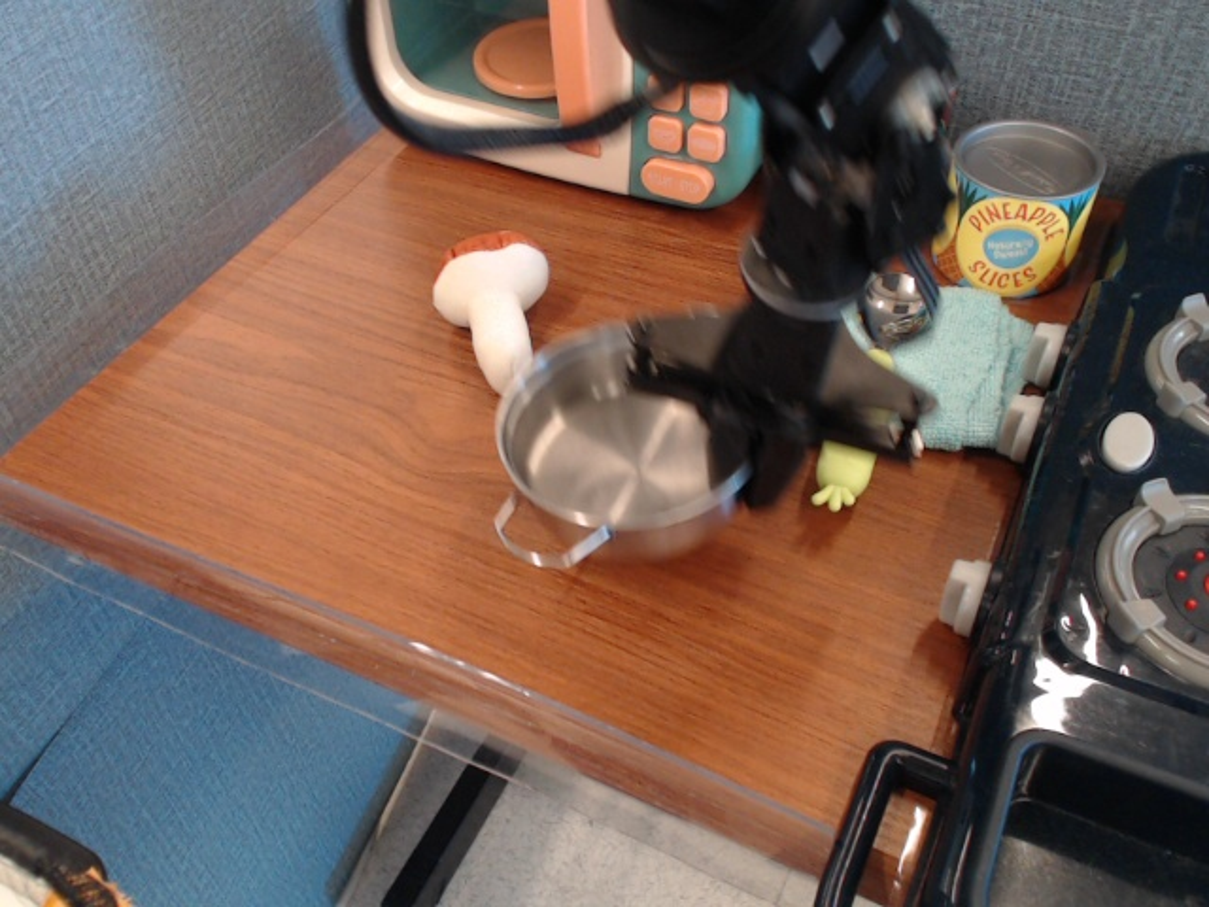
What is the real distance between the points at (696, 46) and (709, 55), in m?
0.006
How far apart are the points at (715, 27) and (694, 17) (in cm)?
0.4
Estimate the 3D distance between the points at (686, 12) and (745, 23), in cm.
1.1
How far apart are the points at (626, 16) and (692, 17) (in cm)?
1.6
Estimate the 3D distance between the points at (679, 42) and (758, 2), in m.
0.017
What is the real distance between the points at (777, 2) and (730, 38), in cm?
1.1
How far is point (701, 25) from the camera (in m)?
0.215
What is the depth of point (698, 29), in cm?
21.6
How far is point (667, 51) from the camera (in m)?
0.224
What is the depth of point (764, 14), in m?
0.212
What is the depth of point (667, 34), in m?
0.219
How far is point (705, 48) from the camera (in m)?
0.218
